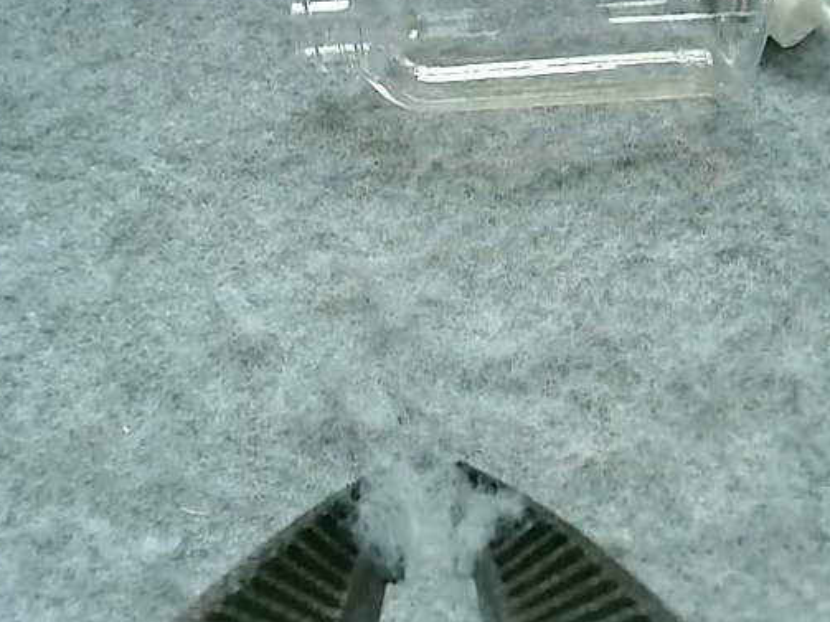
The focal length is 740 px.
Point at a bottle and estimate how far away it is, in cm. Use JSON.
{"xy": [441, 42], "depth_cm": 20.9}
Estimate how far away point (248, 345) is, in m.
0.180
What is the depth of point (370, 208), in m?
0.192
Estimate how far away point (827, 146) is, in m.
0.194
